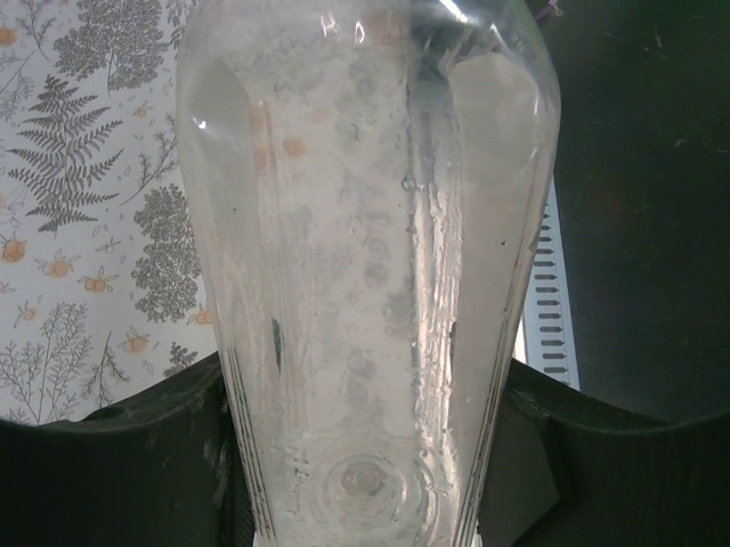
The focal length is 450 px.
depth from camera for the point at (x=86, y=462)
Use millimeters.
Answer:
Approximately 50 millimeters.
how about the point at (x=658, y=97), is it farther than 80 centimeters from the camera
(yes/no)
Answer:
no
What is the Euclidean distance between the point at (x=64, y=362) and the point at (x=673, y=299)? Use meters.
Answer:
Roughly 0.499 meters in a straight line.
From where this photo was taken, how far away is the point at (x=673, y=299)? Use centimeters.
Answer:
It's about 37.2 centimeters away.
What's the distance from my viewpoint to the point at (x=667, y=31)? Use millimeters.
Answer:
Estimated at 444 millimeters.
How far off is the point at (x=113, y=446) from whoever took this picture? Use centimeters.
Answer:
Its depth is about 5.4 centimeters.
